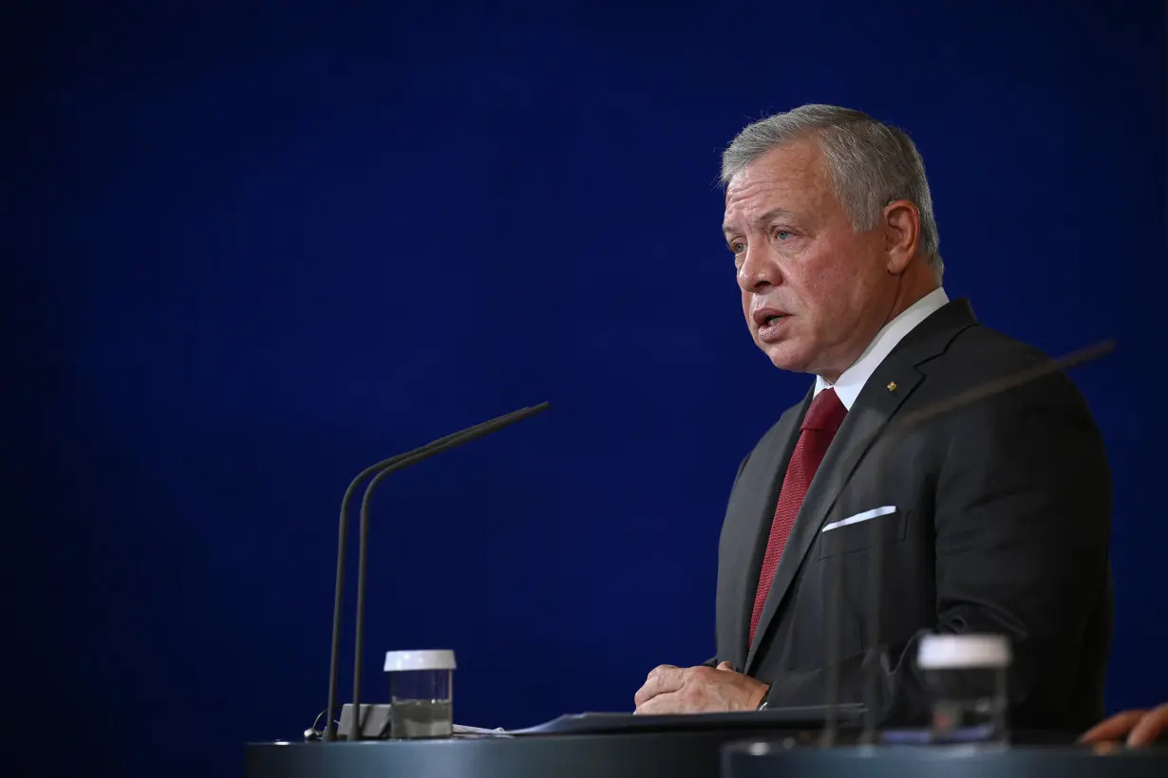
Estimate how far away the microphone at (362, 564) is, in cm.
893.0
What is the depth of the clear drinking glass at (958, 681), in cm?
862.1
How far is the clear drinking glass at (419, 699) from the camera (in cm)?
886.2
